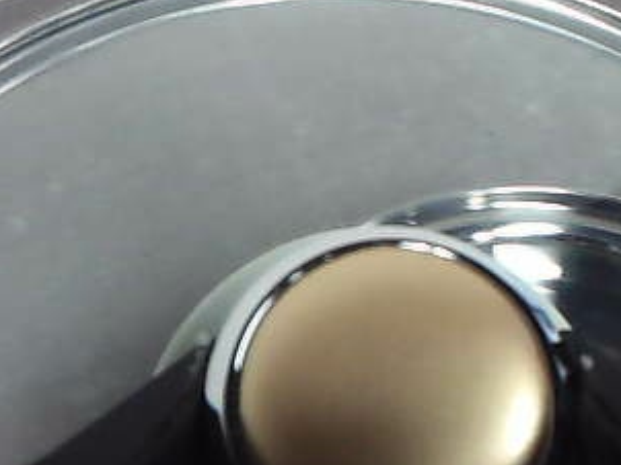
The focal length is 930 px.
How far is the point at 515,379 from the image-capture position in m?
0.108

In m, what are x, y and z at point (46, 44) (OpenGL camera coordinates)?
(-0.052, 0.038, -0.190)

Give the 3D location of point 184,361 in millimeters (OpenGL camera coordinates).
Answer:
(-16, -16, -123)

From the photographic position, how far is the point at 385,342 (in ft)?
0.361

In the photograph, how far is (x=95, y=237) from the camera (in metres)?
0.535

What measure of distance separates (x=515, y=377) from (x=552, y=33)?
0.386 ft

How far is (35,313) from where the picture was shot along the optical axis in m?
0.535

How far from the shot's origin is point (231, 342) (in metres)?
0.112

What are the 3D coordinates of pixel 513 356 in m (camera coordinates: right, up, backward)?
(0.024, -0.015, -0.109)

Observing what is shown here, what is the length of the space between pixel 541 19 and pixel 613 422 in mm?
121

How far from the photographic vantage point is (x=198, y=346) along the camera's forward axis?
132 mm

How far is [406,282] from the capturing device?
0.370ft

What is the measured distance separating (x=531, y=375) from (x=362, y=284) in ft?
0.074

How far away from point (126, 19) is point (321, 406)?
0.114m

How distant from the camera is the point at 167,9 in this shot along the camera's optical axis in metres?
0.196

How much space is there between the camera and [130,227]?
1.748 feet

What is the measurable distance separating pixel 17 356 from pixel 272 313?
438 millimetres
